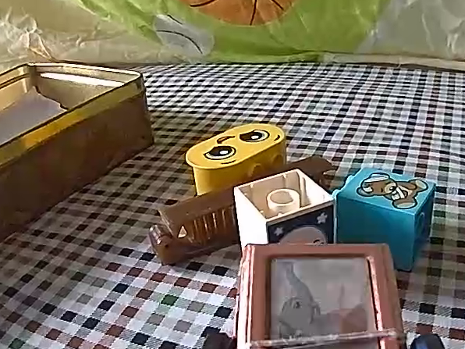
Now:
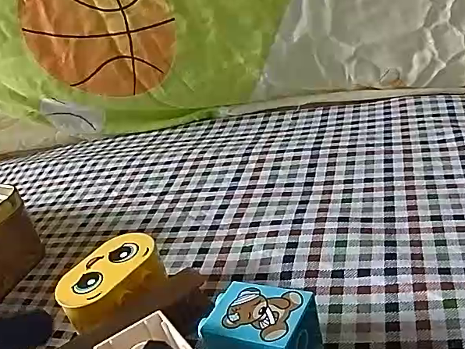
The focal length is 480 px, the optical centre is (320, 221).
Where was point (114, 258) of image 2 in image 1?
[245, 138]
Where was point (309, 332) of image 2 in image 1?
[426, 218]
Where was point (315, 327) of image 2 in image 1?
[429, 218]
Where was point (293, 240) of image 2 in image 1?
[401, 160]
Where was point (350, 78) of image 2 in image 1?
[451, 48]
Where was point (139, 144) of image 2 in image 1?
[245, 71]
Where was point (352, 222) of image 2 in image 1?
[452, 156]
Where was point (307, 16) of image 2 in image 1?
out of view
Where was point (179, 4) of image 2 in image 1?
out of view
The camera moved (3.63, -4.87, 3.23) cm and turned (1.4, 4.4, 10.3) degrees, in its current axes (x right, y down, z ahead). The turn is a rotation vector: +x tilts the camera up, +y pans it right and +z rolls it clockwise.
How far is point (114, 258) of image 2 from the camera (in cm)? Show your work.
In image 1: (245, 138)
Lens distortion: too large to triangulate
Depth by eye ≈ 22.8 cm
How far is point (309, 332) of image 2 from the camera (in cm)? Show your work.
In image 1: (426, 218)
Lens distortion: small
With the camera's turn undone = (426, 218) rotated by (-1.4, -4.4, -10.3) degrees = (387, 214)
Disparity in y = 214 − 332 = -118 px
Pixels from centre = 214 − 221 = -7 px
Depth = (focal length × move down − pixels from centre × move ahead) / disparity = (480 × (-4.87) − (-7) × 3.23) / (-118) = (-2337.6 − (-22.61)) / (-118) = -2314.99 / (-118) = 19.6 cm
